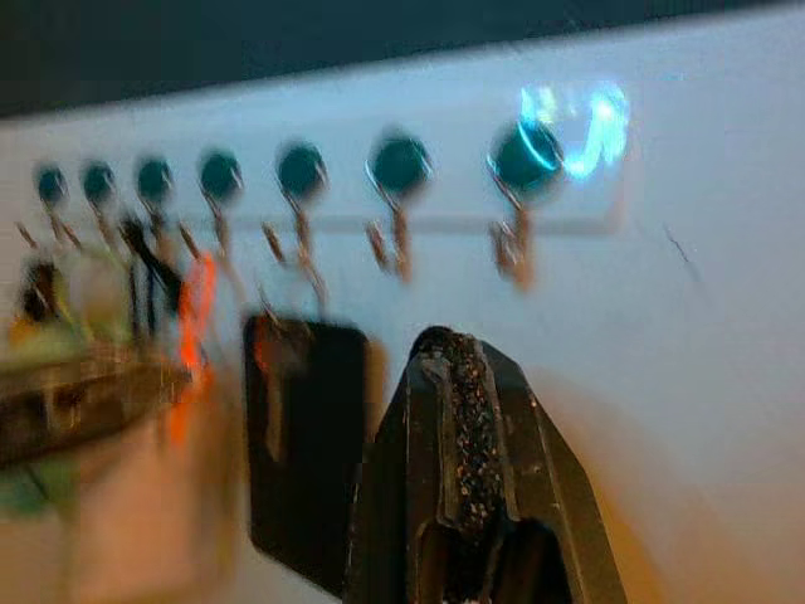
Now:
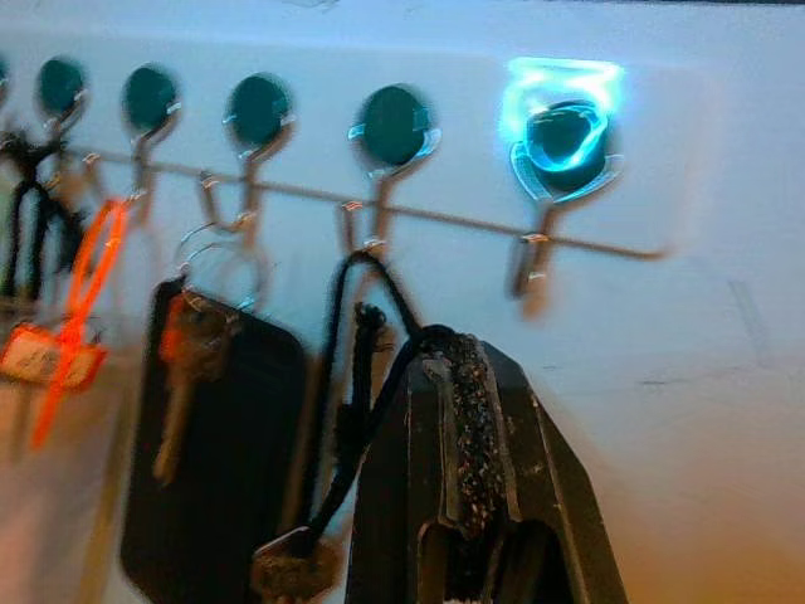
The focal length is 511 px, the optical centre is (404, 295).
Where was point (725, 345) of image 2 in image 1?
[670, 288]
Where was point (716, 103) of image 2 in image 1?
[630, 108]
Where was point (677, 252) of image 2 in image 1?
[622, 224]
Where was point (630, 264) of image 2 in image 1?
[589, 239]
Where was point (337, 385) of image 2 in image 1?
[388, 366]
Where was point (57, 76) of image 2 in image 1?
[149, 171]
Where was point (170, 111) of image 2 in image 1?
[234, 183]
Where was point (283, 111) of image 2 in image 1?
[316, 168]
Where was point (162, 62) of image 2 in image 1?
[224, 148]
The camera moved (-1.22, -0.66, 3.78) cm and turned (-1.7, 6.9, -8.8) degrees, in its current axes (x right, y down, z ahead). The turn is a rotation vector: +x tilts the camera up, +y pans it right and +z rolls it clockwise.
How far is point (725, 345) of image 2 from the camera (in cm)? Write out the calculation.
Match in image 1: (670, 288)
Lens distortion: small
Corrected for the turn = (670, 288) rotated by (1.7, -6.9, 8.8) degrees = (595, 308)
Disparity in x = 595 − 725 = -130 px
Pixels from centre = 595 − 404 = 191 px
Depth = (focal length × move right − pixels from centre × move ahead) ÷ disparity = (511 × (-1.22) − 191 × 3.78) ÷ (-130) = (-623.42 − 721.98) ÷ (-130) = -1345.4 ÷ (-130) = 10.3 cm
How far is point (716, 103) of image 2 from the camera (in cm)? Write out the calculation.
Match in image 1: (630, 108)
Lens distortion: small
Corrected for the turn = (630, 108) rotated by (1.7, -6.9, 8.8) degrees = (587, 131)
Disparity in x = 587 − 716 = -129 px
Pixels from centre = 587 − 404 = 183 px
Depth = (focal length × move right − pixels from centre × move ahead) ÷ disparity = (511 × (-1.22) − 183 × 3.78) ÷ (-129) = (-623.42 − 691.74) ÷ (-129) = -1315.16 ÷ (-129) = 10.2 cm
